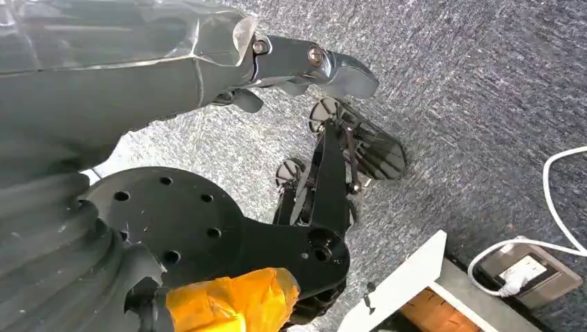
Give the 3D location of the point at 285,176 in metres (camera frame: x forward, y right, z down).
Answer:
(0.783, -0.034, 0.024)

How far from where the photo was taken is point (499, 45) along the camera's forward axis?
0.485 m

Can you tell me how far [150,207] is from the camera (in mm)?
199

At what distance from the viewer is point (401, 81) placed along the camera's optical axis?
0.580m

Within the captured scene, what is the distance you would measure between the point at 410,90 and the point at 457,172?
0.600ft

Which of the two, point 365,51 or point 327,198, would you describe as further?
point 365,51

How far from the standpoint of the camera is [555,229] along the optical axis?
0.516 meters

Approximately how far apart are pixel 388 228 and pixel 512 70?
0.392m

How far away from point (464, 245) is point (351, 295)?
33.8cm

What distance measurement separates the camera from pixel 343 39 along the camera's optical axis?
618 millimetres

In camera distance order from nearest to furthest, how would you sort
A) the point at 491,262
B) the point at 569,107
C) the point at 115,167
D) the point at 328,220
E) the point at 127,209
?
the point at 127,209
the point at 328,220
the point at 569,107
the point at 491,262
the point at 115,167

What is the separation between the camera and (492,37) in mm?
487

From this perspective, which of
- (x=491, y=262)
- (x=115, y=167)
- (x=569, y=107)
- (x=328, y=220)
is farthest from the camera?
(x=115, y=167)

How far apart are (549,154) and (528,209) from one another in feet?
0.341

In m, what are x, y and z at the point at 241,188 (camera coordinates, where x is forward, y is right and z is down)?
(0.912, -0.174, 0.064)

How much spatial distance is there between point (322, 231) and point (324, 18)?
0.489 m

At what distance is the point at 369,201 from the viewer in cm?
69.3

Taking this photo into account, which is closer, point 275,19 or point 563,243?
point 563,243

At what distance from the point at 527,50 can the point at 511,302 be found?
1.554 ft

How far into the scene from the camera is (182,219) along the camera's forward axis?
202 mm

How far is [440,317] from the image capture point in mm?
644

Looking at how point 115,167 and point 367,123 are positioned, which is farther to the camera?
point 115,167

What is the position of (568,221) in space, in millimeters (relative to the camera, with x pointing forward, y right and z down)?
(503, 463, 93)
